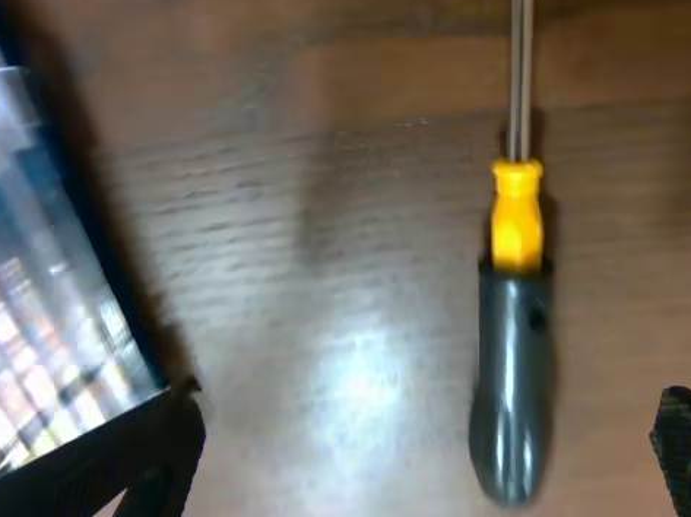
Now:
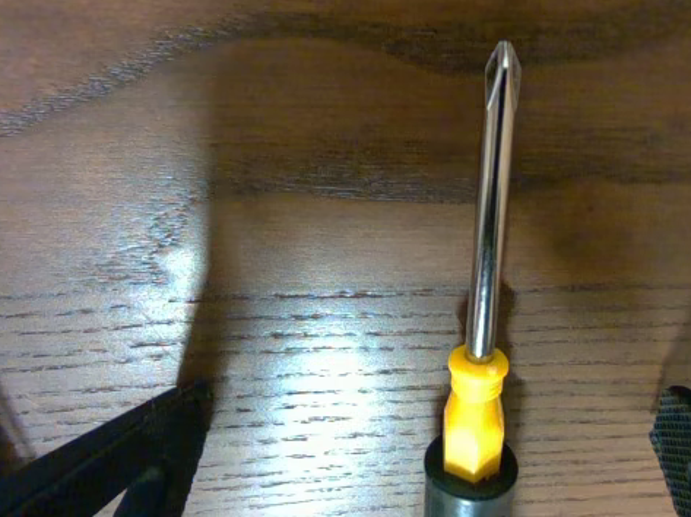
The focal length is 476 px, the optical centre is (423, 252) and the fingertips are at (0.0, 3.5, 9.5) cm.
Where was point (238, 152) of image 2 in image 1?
[317, 7]
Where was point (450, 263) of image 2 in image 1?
[490, 91]
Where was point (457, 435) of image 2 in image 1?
[503, 228]
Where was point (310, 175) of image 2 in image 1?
[374, 21]
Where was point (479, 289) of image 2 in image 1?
[513, 100]
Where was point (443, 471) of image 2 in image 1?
[493, 267]
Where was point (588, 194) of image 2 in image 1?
[601, 21]
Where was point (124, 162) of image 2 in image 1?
[232, 23]
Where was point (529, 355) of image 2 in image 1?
[560, 175]
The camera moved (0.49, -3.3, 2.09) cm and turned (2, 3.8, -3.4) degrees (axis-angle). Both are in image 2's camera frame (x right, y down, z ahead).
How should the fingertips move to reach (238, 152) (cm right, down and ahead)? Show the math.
Same point in image 1: (317, 7)
Lens distortion: small
Without the rotation = (317, 7) rotated by (-2, -3.8, 3.4) degrees = (300, 17)
Shift in y = 17 − 152 = -135 px
Pixels from centre = 17 − 252 = -235 px
Depth = (focal length × move down − pixels from centre × move ahead) ÷ shift = (476 × (-3.3) − (-235) × 2.09) ÷ (-135) = (-1570.8 − (-491.15)) ÷ (-135) = -1079.65 ÷ (-135) = 8.0 cm
Right of the camera = (x − centre x) × depth ÷ focal length = (238 − 423) × 8.0 ÷ 476 = -3.1 cm
Down from the camera = (y − centre y) × depth ÷ focal length = (152 − 252) × 8.0 ÷ 476 = -1.7 cm
Offset = (right, down, depth) − fingertips = (-3.1, -1.7, 8.0) − (0.0, 3.5, 9.5) = (-3.1, -5.2, -1.5) cm
Would closing now pinch that exact spot? no
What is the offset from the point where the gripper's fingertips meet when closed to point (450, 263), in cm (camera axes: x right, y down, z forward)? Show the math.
Same point in image 1: (490, 91)
Lens distortion: small
Without the rotation = (490, 91) rotated by (-2, -3.8, 3.4) degrees = (466, 114)
Shift in y = 114 − 263 = -149 px
Pixels from centre = 114 − 252 = -138 px
Depth = (focal length × move down − pixels from centre × move ahead) ÷ shift = (476 × (-3.3) − (-138) × 2.09) ÷ (-149) = (-1570.8 − (-288.42)) ÷ (-149) = -1282.38 ÷ (-149) = 8.6 cm
Right of the camera = (x − centre x) × depth ÷ focal length = (450 − 423) × 8.6 ÷ 476 = 0.5 cm
Down from the camera = (y − centre y) × depth ÷ focal length = (263 − 252) × 8.6 ÷ 476 = 0.2 cm
Offset = (right, down, depth) − fingertips = (0.5, 0.2, 8.6) − (0.0, 3.5, 9.5) = (0.5, -3.3, -0.9) cm
Would closing now pinch that exact spot? no
